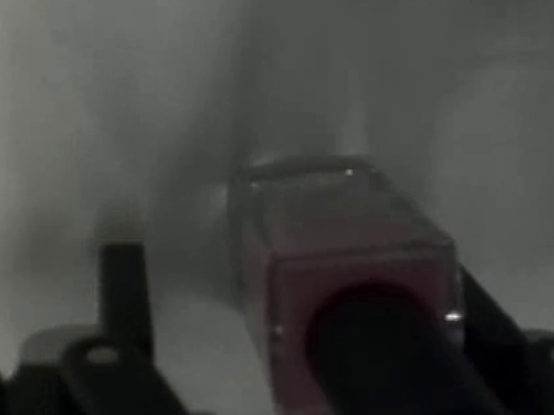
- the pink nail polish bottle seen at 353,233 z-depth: 14.8 centimeters
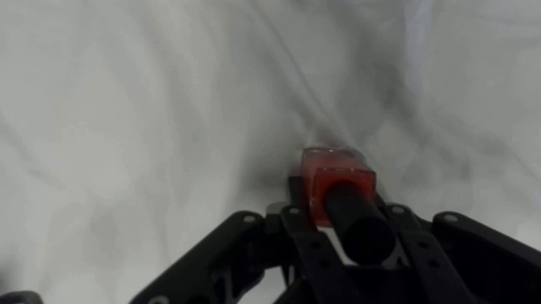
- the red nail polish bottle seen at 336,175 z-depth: 13.4 centimeters
